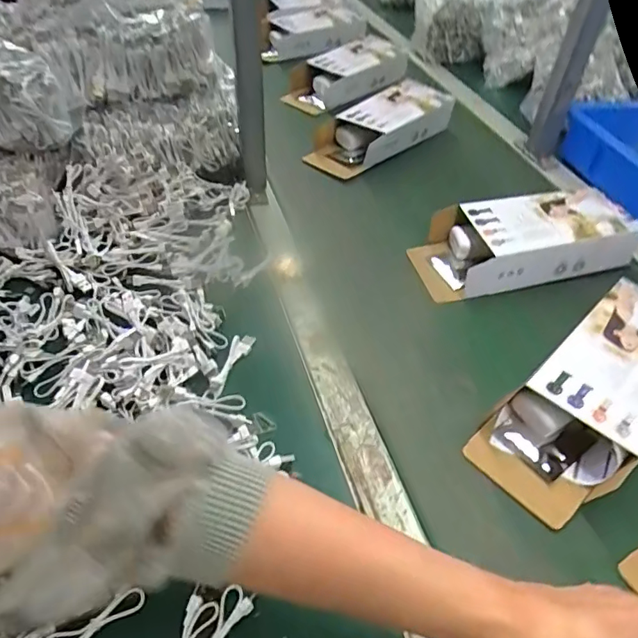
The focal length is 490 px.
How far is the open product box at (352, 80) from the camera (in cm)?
92.6
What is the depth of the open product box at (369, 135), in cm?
77.6
